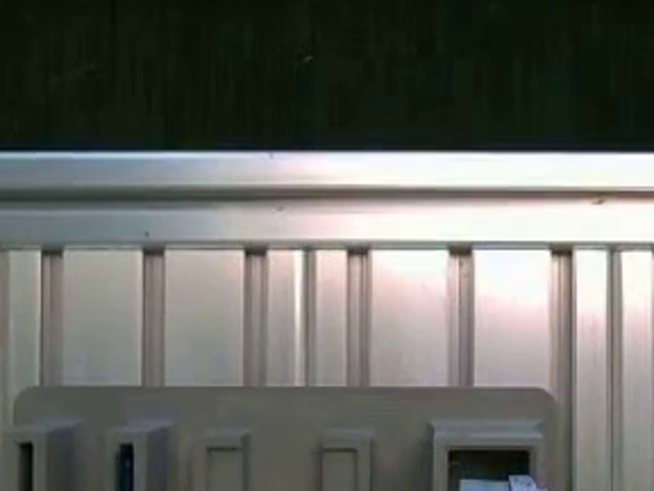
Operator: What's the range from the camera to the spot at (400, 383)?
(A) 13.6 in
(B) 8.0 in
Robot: (A)
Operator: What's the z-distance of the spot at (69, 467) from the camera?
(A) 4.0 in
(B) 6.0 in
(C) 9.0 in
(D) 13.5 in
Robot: (D)
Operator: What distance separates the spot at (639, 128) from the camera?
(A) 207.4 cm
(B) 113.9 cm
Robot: (B)
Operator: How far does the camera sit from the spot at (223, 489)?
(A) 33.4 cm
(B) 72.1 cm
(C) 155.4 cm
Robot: (A)
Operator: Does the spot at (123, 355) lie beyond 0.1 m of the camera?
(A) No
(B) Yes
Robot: (B)
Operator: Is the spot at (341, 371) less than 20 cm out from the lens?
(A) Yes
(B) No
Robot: (B)
